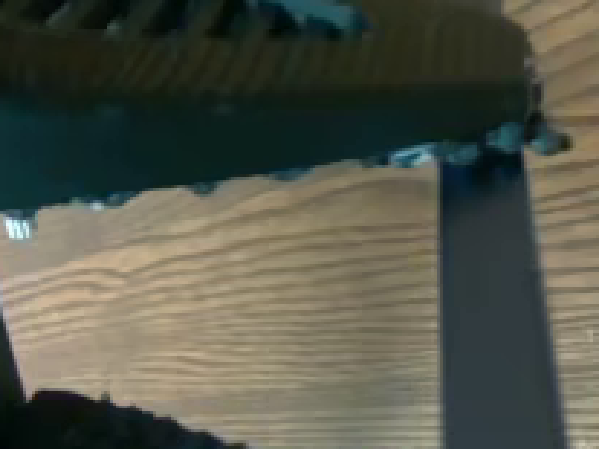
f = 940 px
The distance between the lens and the spot at pixel 261,50 is 7.6 cm.
The spot at pixel 79,149 is at a depth of 7.2 cm.
Looking through the camera, the spot at pixel 24,360 is about 54.9 cm away.
The spot at pixel 580,47 lies at a distance from the spot at pixel 250,256 of about 17.3 cm.
In this image, the spot at pixel 250,256 is behind the spot at pixel 580,47 by roughly 13.3 cm.
The straight-line distance between the spot at pixel 261,50 and the spot at pixel 79,149 is 1.5 cm.
The distance separating the spot at pixel 24,360 and the spot at pixel 39,42 is roughly 50.0 cm.
Measured from the camera, the spot at pixel 386,1 is 8.6 cm away.
